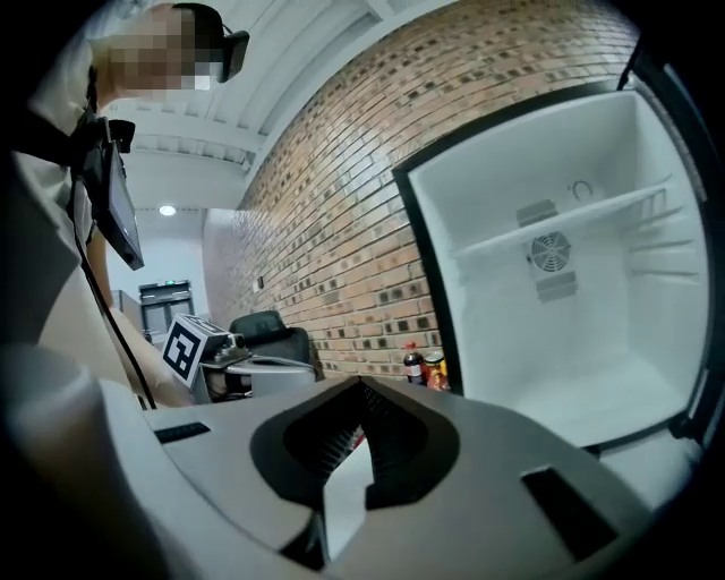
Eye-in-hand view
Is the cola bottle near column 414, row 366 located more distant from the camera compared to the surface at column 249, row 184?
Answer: No
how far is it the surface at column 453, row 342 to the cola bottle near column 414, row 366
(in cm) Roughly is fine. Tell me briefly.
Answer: Just about 29 cm.
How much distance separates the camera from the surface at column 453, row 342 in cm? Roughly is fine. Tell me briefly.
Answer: Its depth is about 19 cm.
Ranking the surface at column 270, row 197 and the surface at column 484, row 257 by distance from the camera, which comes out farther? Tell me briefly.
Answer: The surface at column 270, row 197 is the more distant one.
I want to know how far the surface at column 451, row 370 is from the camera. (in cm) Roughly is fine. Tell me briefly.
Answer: Around 20 cm.
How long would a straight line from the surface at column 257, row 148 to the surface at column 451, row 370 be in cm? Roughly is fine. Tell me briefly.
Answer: The distance is about 209 cm.
